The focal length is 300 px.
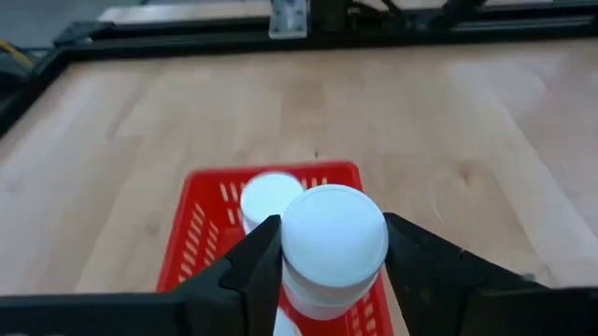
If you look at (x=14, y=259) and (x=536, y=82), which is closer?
(x=14, y=259)

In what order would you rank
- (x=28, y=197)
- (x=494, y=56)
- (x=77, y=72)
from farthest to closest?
(x=77, y=72) → (x=494, y=56) → (x=28, y=197)

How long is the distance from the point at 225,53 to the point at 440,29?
0.259m

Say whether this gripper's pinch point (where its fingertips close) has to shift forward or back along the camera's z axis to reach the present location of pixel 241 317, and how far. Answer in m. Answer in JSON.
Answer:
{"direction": "back", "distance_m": 0.051}

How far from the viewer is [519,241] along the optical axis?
7.83 inches

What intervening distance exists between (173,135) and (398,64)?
0.798ft

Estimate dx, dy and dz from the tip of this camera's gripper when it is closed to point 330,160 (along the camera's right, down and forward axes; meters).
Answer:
(0.014, -0.028, 0.141)

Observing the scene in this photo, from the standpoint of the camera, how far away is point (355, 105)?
29.0 centimetres

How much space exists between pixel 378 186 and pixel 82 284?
0.709 feet

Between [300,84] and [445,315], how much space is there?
27.9 cm

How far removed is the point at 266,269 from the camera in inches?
3.06

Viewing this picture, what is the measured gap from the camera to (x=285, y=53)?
0.353 meters

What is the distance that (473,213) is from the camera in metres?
0.213

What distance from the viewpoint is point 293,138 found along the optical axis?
26.8 centimetres

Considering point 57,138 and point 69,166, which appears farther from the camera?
point 57,138

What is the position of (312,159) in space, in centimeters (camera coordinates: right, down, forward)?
(0.9, -1.0, 25.3)

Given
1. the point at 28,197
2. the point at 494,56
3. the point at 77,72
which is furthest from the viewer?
the point at 77,72

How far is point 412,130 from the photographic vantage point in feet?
0.872

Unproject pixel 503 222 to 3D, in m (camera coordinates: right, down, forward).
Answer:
(0.140, 0.036, 0.208)

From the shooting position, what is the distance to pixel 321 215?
3.90 inches

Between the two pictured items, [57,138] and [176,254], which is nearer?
[176,254]

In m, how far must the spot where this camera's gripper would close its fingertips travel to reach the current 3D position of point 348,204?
0.013

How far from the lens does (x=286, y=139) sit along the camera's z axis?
10.56 inches

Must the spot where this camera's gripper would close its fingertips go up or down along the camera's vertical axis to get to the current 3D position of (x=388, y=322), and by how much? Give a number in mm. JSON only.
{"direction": "down", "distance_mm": 49}

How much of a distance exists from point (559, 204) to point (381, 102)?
0.525ft

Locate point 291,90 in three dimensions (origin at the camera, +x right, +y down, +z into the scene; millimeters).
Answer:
(-10, -83, 310)

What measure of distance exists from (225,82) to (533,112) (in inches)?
11.80
